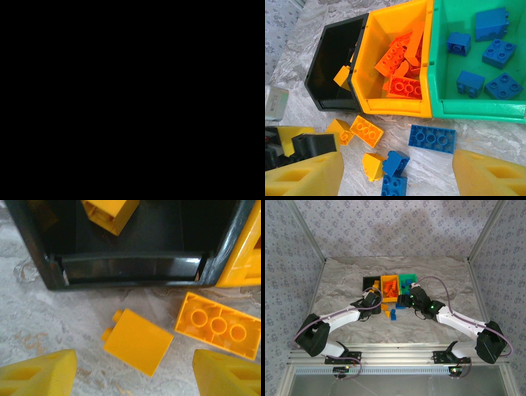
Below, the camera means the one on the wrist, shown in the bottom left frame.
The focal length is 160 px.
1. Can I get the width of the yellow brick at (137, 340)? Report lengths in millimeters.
The yellow brick at (137, 340) is roughly 38 millimeters across.
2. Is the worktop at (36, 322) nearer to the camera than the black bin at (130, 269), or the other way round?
Of the black bin at (130, 269) and the worktop at (36, 322), the lower depth value goes to the black bin.
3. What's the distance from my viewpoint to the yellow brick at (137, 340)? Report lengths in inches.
From the viewpoint of this photo, the yellow brick at (137, 340) is 4.2 inches away.
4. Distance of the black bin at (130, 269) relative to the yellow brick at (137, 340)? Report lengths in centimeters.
The actual distance between the yellow brick at (137, 340) and the black bin at (130, 269) is close to 4.8 centimeters.
